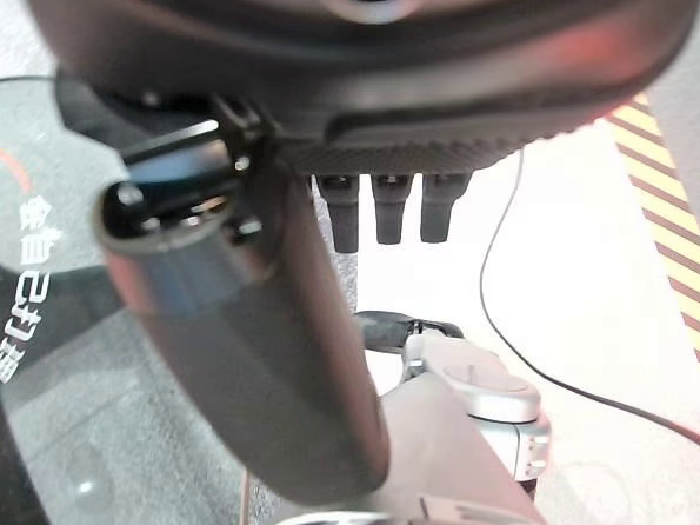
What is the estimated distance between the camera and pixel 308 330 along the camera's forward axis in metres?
0.062

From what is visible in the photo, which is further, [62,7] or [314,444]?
[314,444]

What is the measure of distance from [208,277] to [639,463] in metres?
0.695

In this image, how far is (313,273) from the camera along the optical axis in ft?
0.207

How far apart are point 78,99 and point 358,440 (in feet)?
0.261

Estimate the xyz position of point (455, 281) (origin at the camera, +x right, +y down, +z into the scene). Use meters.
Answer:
(0.177, 0.033, 0.586)

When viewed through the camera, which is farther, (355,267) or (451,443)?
(355,267)

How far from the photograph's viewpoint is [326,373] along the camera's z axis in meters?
0.067

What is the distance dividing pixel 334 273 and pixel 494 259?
1.857 ft

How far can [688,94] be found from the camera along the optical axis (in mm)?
565

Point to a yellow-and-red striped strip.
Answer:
[687,285]

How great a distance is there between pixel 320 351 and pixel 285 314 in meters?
0.012

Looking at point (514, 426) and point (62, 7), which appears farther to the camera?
point (514, 426)

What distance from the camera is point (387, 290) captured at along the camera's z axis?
1.968 feet

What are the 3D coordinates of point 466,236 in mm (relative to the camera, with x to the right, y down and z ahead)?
(198, -44, 597)

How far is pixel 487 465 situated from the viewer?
0.417 ft

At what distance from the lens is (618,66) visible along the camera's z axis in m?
0.044

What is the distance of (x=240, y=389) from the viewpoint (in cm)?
6.1
